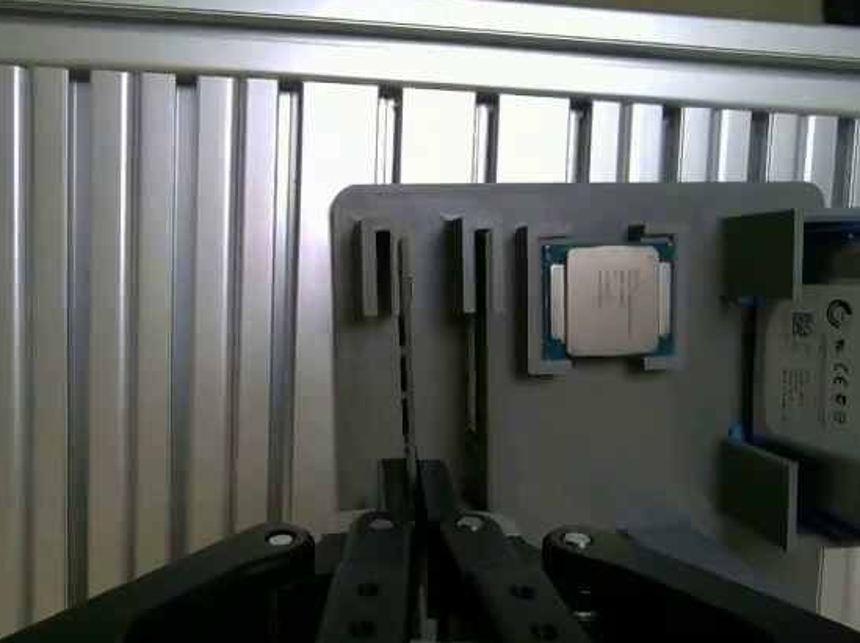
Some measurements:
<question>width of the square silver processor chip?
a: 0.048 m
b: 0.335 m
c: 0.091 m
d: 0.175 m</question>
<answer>a</answer>
